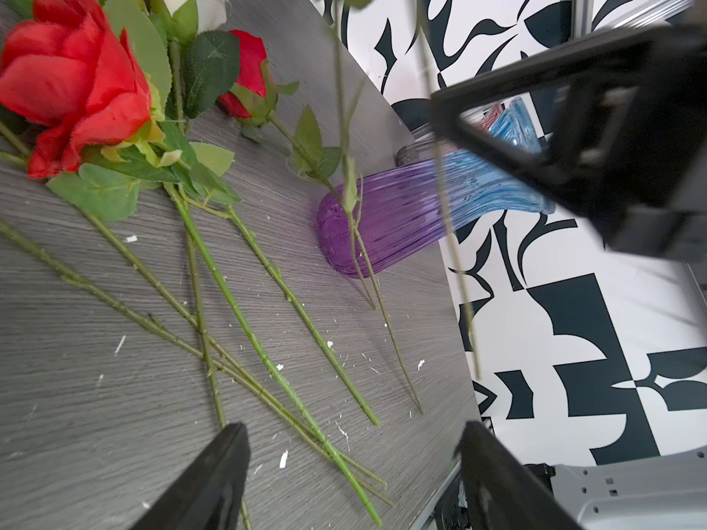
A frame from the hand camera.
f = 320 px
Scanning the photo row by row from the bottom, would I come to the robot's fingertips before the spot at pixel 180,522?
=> No
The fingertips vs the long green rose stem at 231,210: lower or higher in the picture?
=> Lower
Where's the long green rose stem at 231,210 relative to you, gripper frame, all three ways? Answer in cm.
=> Left by 9.4 cm, up by 0.8 cm, forward by 18.7 cm
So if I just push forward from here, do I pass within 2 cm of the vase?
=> No
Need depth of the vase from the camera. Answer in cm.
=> 31.9 cm
